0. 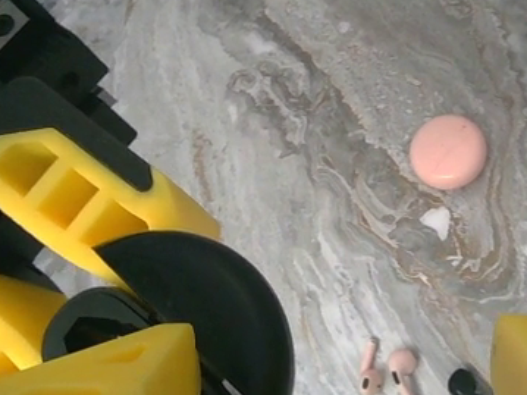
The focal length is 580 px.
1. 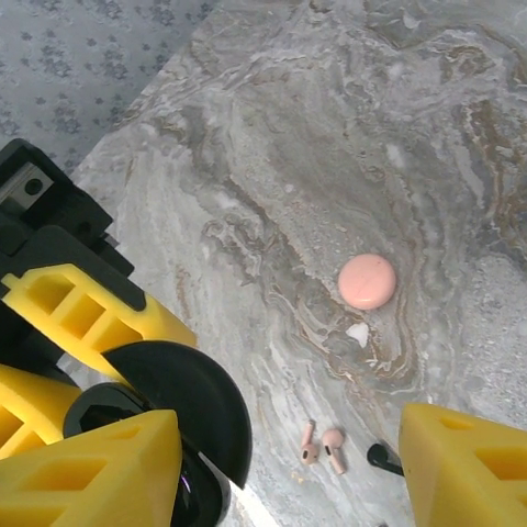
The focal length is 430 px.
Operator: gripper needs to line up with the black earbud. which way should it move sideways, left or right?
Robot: Right.
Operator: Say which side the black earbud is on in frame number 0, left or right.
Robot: Right.
